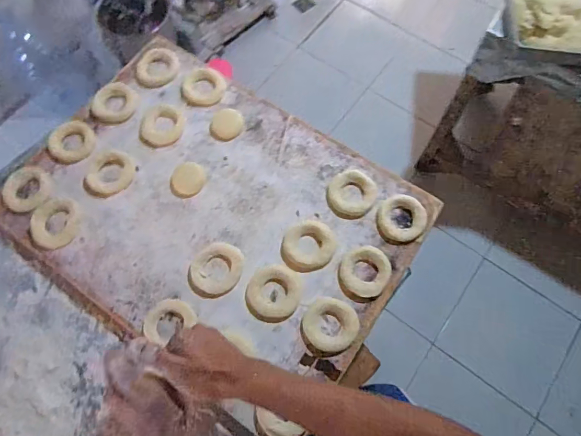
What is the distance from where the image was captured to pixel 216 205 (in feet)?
2.075

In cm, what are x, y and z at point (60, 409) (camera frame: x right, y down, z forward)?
(-31.8, 26.4, 55.9)

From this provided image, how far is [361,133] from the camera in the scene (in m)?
1.759

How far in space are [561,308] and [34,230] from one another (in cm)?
155.4

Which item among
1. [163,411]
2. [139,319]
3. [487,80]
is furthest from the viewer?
[487,80]

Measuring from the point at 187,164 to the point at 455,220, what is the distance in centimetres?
123.7

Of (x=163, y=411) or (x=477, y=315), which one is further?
(x=477, y=315)

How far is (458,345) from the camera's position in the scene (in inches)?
59.80

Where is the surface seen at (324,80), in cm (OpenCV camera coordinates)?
(15.6, -62.9, 185.5)

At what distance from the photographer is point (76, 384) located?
0.571 meters

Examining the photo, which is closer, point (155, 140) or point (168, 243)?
point (168, 243)

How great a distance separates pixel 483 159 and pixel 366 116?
515mm

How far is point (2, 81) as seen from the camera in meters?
1.579

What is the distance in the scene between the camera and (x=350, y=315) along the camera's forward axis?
22.17 inches

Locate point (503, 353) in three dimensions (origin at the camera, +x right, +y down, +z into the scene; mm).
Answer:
(773, 491, 1487)

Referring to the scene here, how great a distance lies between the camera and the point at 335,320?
22.28 inches

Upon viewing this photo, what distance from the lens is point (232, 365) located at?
0.435 m

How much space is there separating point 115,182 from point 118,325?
22.2cm

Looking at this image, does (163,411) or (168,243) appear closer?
(163,411)

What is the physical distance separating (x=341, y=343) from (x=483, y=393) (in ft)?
3.761

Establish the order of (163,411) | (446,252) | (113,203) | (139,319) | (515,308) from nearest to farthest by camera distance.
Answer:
(163,411) → (139,319) → (113,203) → (515,308) → (446,252)

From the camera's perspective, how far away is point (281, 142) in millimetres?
669

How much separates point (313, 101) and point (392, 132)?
0.364m
